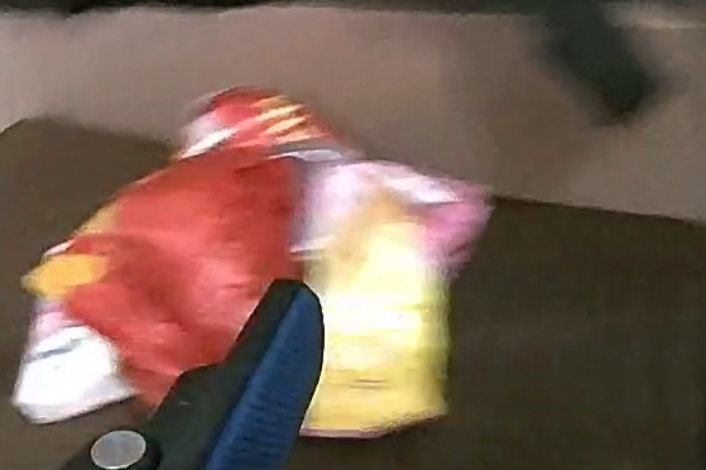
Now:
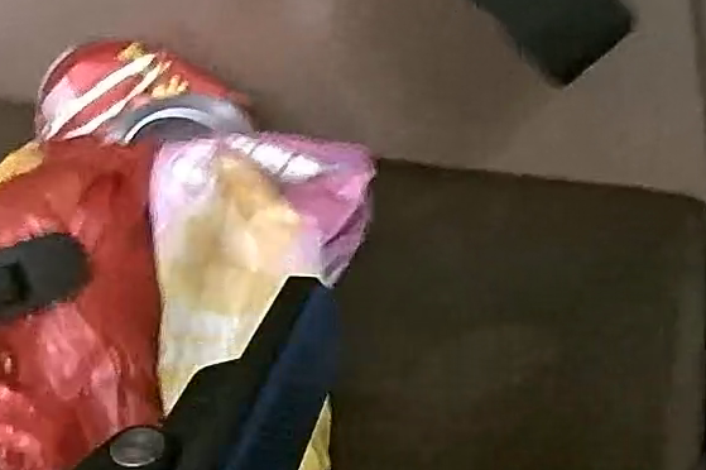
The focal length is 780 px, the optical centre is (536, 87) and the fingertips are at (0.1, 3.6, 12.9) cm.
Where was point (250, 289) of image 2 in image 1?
[376, 283]
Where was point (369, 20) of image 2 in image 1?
[459, 80]
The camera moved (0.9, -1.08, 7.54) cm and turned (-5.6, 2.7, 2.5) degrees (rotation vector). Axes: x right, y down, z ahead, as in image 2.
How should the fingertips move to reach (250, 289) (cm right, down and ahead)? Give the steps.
Same point in image 1: (376, 283)
Lens distortion: too large to triangulate
Depth by eye ≈ 20.1 cm
Right of the camera ≈ -7.9 cm
Down from the camera ≈ 5.6 cm
Offset = (right, down, depth) − fingertips = (-7.9, 5.6, 20.1) − (0.1, 3.6, 12.9) = (-8.0, 2.0, 7.2) cm
Between the fingers? no
